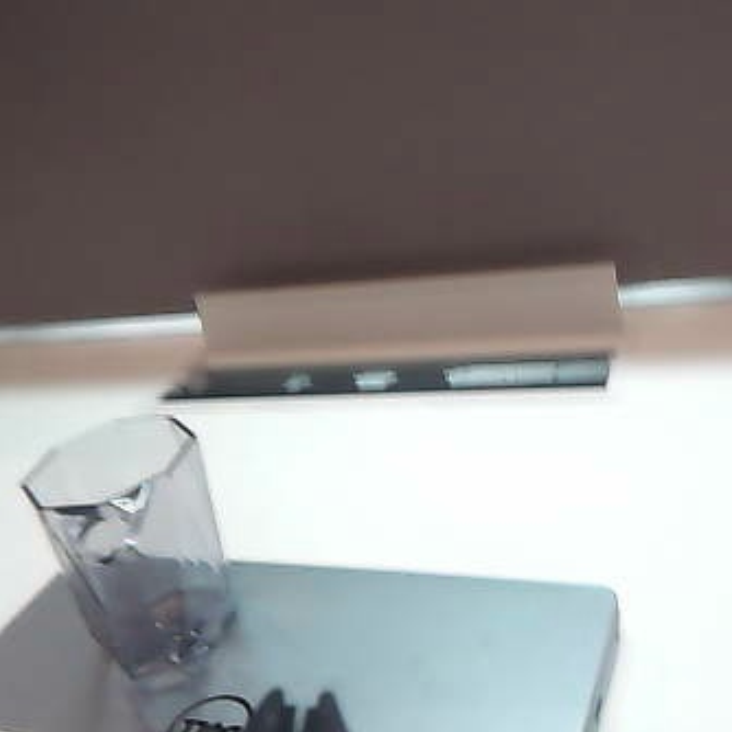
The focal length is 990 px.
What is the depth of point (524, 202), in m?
0.781
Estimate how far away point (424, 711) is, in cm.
42.7
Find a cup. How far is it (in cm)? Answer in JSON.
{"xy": [123, 502], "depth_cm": 43.3}
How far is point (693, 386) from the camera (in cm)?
66.6
